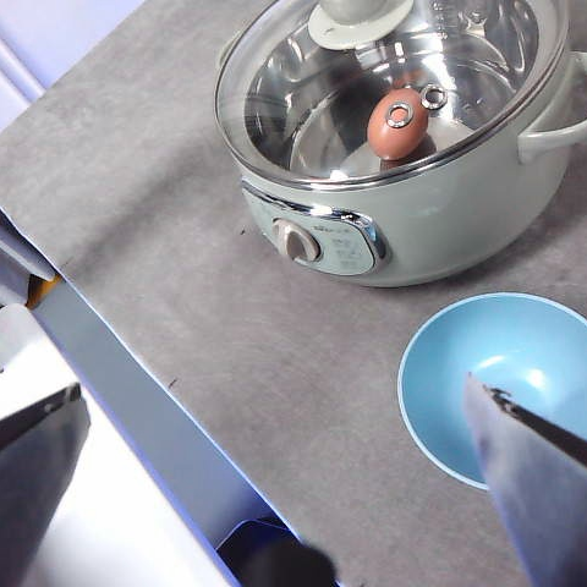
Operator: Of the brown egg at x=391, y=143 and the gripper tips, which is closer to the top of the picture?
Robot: the brown egg at x=391, y=143
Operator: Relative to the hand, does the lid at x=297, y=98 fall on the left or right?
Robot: right
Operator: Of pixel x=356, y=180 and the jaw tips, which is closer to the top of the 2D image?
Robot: pixel x=356, y=180
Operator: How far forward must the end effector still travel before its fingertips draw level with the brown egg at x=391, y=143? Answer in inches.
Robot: 12.0
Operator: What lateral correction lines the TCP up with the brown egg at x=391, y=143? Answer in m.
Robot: right by 0.083
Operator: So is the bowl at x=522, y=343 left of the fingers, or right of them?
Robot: right
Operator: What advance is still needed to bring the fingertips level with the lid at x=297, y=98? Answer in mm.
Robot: 377
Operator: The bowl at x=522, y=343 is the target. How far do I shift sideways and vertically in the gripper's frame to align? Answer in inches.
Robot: right by 6.1, then down by 3.4
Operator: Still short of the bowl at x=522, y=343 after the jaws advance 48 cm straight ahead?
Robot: no
